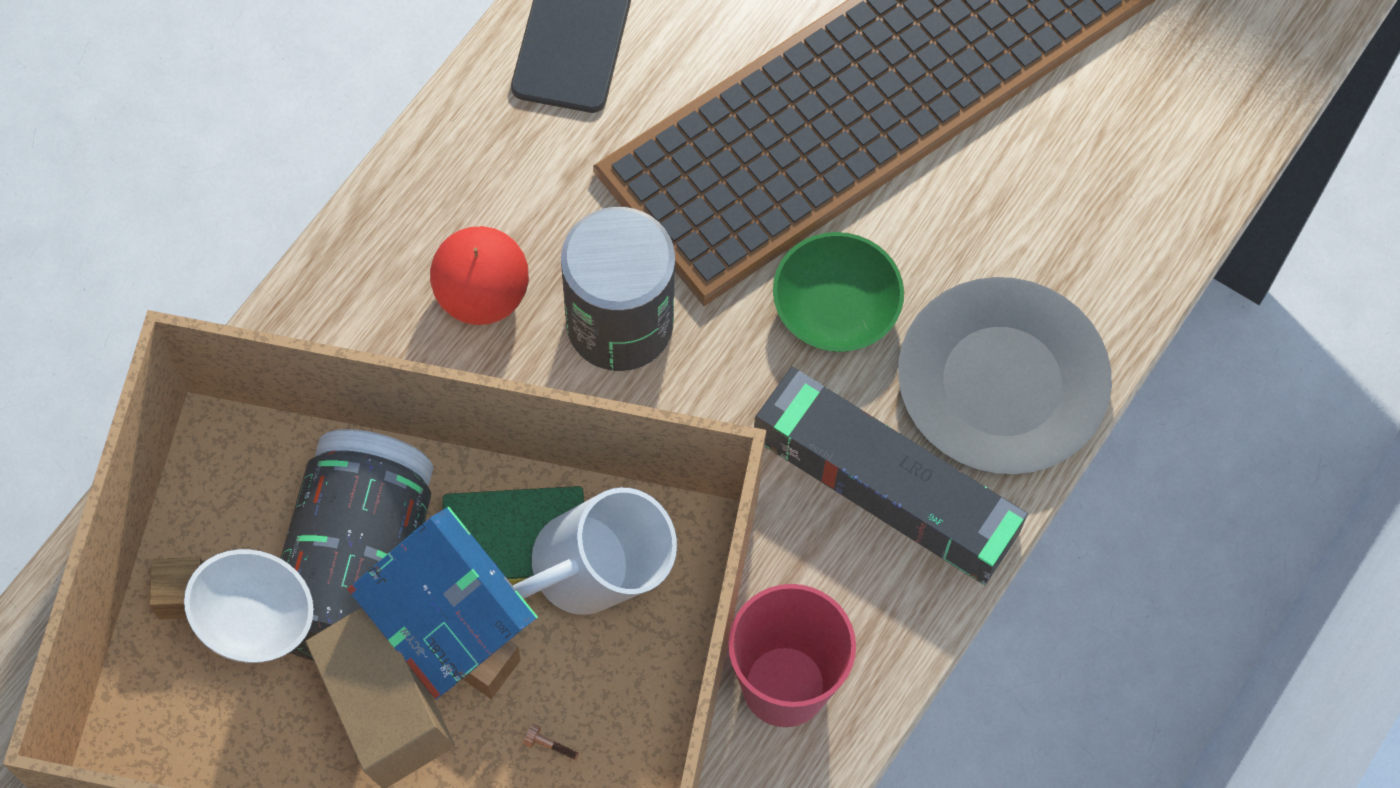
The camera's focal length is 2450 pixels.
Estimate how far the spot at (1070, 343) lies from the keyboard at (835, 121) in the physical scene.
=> about 0.8 feet
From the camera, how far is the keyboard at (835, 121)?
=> about 5.7 feet
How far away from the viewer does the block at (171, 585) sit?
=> about 5.2 feet
